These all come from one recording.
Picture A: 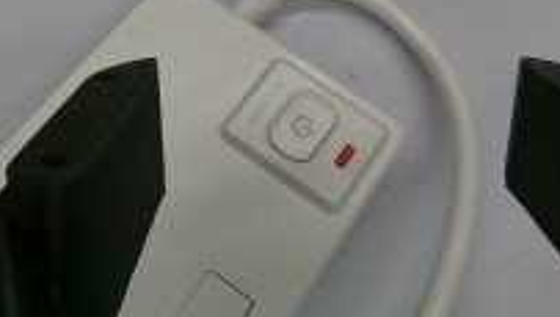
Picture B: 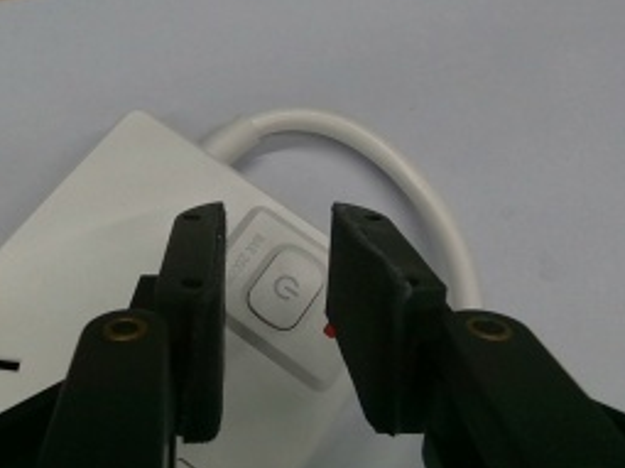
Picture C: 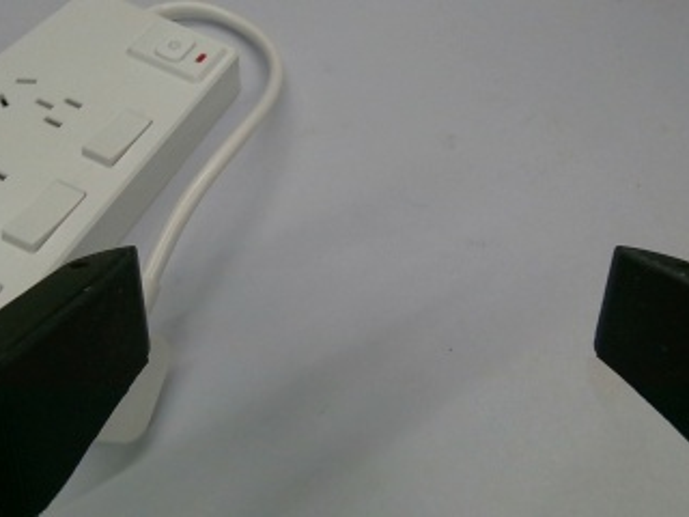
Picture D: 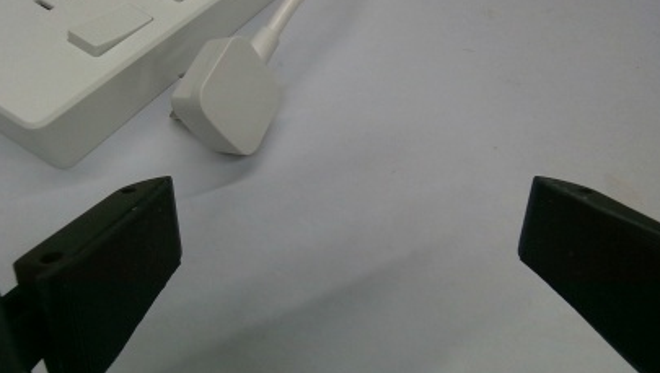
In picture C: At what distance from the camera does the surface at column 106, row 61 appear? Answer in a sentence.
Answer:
The distance from the camera to the surface at column 106, row 61 comes out to 0.211 m.
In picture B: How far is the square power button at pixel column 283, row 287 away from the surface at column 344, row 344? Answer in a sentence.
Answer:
The vector from the square power button at pixel column 283, row 287 to the surface at column 344, row 344 has a length of 0.029 m.
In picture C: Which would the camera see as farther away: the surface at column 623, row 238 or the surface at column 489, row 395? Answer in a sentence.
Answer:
Given the surface at column 623, row 238 and the surface at column 489, row 395, the farther one from the lens is the surface at column 623, row 238.
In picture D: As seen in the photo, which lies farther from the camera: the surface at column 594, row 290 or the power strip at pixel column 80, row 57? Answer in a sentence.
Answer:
Measured from the camera, the farther of the surface at column 594, row 290 and the power strip at pixel column 80, row 57 is the power strip at pixel column 80, row 57.
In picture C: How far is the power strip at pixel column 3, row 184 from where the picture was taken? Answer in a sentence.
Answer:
Looking through the camera, the power strip at pixel column 3, row 184 is about 0.173 m away.
